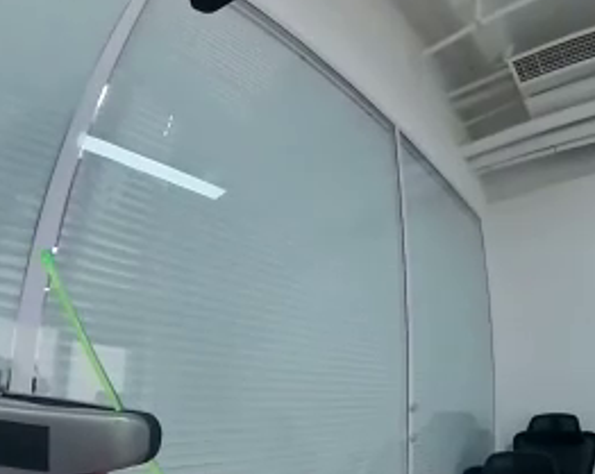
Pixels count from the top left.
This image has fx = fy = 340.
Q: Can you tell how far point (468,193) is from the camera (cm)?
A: 202.2 centimeters.
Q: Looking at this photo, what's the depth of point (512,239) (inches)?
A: 83.6 inches.
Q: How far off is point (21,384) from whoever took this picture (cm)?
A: 39.1 centimeters.
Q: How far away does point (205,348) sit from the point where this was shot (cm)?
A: 62.6 centimeters.
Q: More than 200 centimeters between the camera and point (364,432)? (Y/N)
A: N.
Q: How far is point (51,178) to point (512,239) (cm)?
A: 244.6 centimeters.
